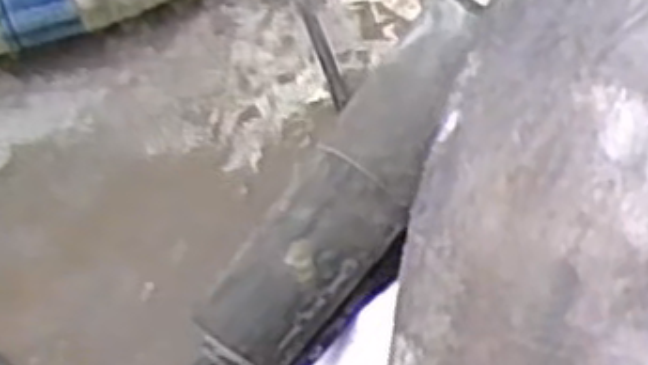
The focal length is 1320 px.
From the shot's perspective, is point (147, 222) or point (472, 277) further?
point (147, 222)

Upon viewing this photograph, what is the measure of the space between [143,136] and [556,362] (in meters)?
0.50

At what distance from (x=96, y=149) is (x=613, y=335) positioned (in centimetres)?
51.3

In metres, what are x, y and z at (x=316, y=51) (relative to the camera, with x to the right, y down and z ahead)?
(-0.003, -0.065, 0.661)

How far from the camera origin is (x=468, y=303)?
0.629 feet

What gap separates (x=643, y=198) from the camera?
0.603 feet

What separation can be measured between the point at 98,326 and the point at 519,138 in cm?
47.9

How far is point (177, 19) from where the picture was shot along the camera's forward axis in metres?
0.69

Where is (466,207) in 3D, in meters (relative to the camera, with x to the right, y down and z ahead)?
(0.021, 0.004, 0.194)

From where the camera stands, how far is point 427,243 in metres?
0.20

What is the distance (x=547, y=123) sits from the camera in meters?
0.19

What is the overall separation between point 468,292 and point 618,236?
0.078 ft

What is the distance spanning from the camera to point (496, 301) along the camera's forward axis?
190 millimetres

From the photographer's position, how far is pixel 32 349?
2.111 ft

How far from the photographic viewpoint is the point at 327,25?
671mm

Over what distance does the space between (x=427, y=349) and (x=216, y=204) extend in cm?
46.4

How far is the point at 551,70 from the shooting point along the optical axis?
0.636 feet

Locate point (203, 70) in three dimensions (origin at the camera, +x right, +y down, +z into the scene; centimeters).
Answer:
(-6.0, -5.6, 67.3)

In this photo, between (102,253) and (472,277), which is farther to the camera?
(102,253)
